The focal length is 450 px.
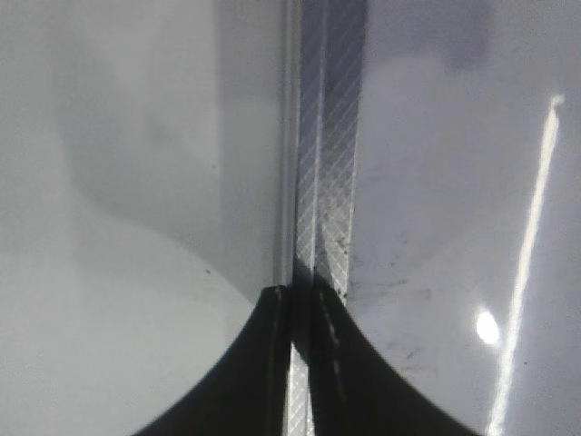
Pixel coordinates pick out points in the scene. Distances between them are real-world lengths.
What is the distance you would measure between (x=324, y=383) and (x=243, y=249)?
0.156ft

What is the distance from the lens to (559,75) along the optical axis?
0.111m

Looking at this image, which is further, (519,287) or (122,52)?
(519,287)

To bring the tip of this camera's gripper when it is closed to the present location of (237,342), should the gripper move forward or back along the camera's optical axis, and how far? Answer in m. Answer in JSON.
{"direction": "back", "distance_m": 0.031}

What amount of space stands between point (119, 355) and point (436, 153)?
0.329ft

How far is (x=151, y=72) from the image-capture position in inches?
3.94

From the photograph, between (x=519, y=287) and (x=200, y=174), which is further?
(x=519, y=287)

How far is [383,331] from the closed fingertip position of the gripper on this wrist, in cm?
2.5

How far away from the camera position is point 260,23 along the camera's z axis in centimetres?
10.1

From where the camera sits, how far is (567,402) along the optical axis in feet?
0.505

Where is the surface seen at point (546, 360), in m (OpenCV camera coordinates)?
(0.082, 0.050, 0.144)

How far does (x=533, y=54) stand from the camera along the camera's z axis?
108mm

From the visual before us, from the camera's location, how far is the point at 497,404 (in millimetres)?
148

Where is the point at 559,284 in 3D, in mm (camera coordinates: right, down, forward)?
(80, 24, 134)

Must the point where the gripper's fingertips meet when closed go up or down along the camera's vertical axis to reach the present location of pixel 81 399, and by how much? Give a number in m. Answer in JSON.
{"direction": "down", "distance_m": 0.019}

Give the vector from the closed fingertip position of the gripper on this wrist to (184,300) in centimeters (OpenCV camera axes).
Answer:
(-3.2, -0.9, 0.2)

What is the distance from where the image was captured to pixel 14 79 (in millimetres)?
95

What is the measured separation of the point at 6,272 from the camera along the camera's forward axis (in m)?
0.109

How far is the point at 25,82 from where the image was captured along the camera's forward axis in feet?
0.314

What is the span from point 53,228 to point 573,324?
5.98 inches

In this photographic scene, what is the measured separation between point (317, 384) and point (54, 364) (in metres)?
0.074

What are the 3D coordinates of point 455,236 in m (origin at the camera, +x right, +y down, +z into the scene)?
(0.045, 0.009, 0.122)

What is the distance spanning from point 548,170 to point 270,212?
74 mm

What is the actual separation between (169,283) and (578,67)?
11.8cm
